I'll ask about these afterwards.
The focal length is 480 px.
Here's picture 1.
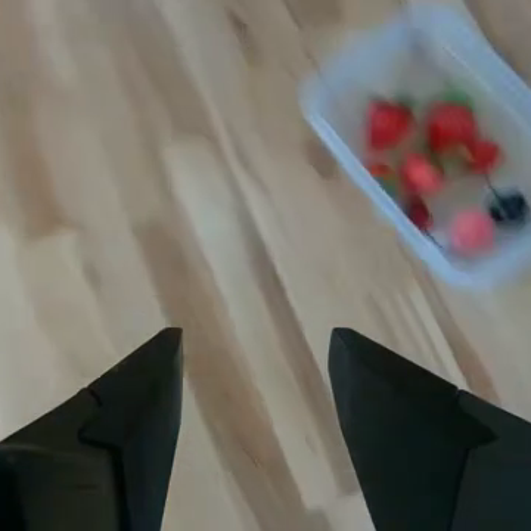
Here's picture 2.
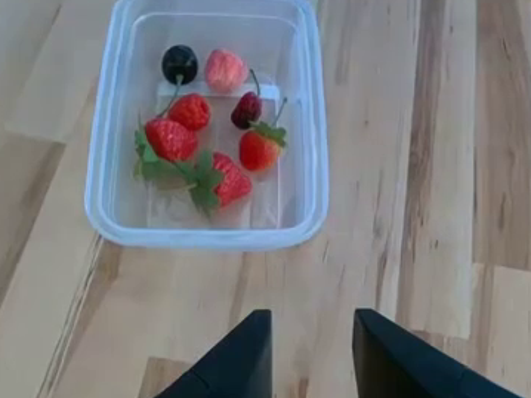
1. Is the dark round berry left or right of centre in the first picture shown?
Right
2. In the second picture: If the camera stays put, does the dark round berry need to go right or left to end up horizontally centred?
Right
